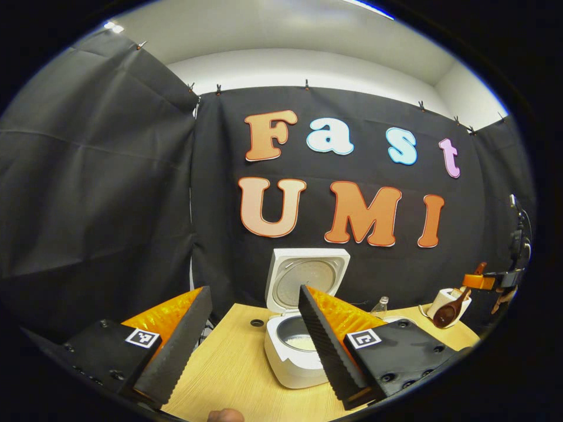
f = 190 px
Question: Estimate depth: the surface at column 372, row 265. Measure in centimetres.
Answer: 79.2 cm

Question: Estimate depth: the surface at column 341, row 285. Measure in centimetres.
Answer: 80.5 cm

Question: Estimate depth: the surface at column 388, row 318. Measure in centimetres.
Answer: 61.2 cm

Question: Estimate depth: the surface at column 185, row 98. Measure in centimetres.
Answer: 77.2 cm

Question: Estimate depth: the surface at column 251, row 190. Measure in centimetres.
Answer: 87.9 cm

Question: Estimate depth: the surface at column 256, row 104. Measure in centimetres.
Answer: 89.0 cm

